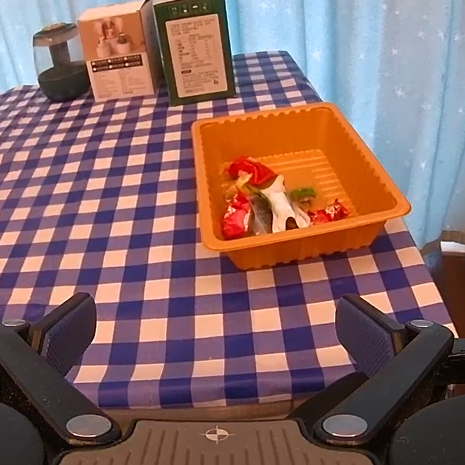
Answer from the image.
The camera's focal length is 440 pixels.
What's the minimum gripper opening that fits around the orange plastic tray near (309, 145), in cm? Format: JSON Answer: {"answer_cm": 21.7}
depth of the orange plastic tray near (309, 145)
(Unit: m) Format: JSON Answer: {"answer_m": 0.644}
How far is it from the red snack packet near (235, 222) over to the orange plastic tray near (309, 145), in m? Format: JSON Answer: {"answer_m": 0.234}
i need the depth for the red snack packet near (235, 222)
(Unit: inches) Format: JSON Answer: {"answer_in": 18.6}
